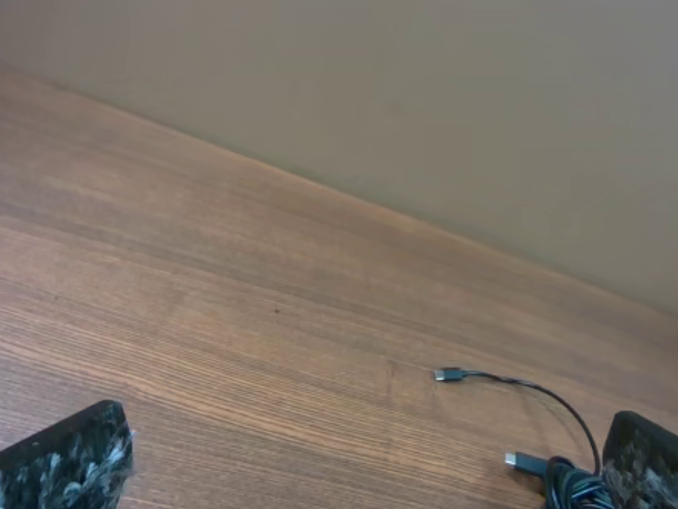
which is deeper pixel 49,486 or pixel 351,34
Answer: pixel 351,34
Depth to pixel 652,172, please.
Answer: 59 centimetres
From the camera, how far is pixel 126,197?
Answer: 45 centimetres
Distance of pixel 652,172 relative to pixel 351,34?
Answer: 40 centimetres
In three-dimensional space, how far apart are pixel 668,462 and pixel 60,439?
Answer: 9 centimetres
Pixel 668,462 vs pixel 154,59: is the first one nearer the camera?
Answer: yes
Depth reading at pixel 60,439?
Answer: 8 centimetres
